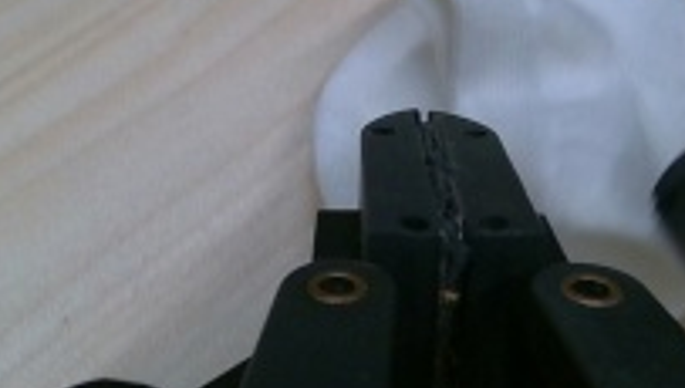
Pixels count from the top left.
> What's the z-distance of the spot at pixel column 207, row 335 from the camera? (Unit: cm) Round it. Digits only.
13
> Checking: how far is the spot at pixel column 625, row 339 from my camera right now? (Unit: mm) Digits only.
63
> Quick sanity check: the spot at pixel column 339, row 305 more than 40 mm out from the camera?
yep
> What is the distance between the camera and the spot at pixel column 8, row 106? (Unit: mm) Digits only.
142
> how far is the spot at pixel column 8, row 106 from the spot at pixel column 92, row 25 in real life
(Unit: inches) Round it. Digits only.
1
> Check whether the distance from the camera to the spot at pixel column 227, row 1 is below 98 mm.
nope
